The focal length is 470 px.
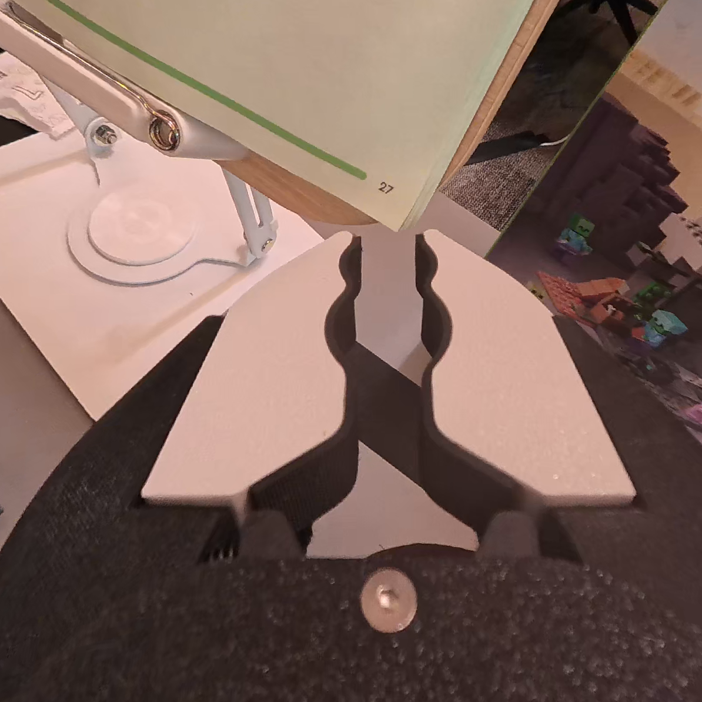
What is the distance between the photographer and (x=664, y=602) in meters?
0.056

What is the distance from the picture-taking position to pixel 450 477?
7.5 cm

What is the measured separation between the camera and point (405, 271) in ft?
1.070

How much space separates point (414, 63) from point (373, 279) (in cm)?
22.1

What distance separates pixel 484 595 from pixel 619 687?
0.013 metres

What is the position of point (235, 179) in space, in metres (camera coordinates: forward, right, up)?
(0.228, -0.057, 0.087)

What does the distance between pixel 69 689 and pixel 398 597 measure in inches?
1.24

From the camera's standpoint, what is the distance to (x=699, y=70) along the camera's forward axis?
134mm

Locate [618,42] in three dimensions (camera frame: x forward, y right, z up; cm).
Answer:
(169.5, 112.0, 129.5)

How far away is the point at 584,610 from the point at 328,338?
0.057 meters

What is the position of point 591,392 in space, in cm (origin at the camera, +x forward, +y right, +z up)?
(7.8, 4.0, -0.6)

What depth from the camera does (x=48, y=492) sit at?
71 mm

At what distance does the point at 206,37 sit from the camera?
0.383 feet

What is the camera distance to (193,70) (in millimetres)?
122

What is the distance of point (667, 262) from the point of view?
183 millimetres

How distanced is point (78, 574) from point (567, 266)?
219 mm

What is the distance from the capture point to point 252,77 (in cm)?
11.7

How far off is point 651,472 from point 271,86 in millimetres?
117
